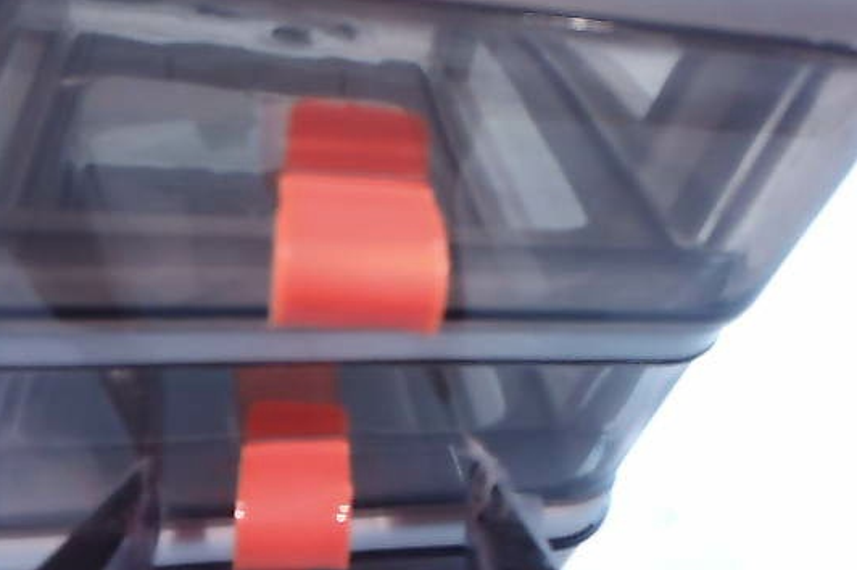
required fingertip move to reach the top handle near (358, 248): right 0.6 cm, up 2.8 cm, forward 1.5 cm
